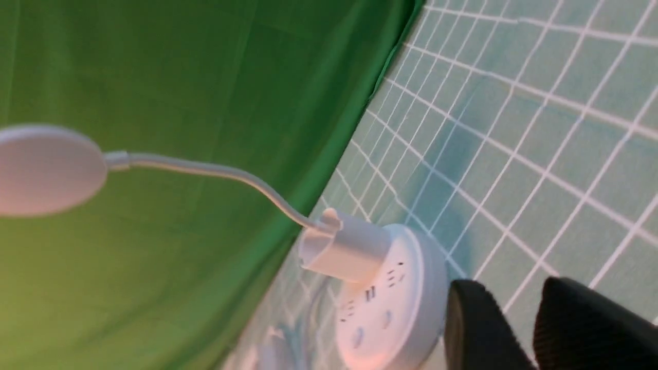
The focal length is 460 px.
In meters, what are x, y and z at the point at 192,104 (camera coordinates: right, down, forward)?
(-0.180, -0.112, 0.616)

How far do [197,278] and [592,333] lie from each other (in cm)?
70.0

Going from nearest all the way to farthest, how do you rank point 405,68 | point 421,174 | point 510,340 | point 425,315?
point 510,340
point 425,315
point 421,174
point 405,68

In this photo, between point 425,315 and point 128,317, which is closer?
point 425,315

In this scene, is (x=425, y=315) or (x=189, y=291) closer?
(x=425, y=315)

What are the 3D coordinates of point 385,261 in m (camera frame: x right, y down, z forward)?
(0.050, 0.064, 0.415)

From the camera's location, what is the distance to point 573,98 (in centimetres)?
32.8

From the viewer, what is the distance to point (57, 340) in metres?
0.738

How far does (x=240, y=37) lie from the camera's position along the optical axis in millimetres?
591

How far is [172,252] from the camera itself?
27.82 inches

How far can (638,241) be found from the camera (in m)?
0.255

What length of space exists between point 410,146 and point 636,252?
0.280m

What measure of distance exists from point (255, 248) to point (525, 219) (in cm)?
47.3

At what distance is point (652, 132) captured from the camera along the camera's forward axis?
26.8 centimetres

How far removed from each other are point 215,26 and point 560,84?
410 millimetres

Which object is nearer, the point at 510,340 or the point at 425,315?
the point at 510,340

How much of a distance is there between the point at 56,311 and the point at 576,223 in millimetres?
730

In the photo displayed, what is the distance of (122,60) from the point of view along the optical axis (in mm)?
580

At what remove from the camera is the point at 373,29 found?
0.613 m

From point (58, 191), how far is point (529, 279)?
0.328 metres

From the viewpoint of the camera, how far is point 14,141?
0.983 ft

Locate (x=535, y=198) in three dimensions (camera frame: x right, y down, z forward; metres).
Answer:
(0.146, 0.006, 0.329)

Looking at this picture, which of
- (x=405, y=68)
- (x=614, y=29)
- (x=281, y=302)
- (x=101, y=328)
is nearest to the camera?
(x=614, y=29)
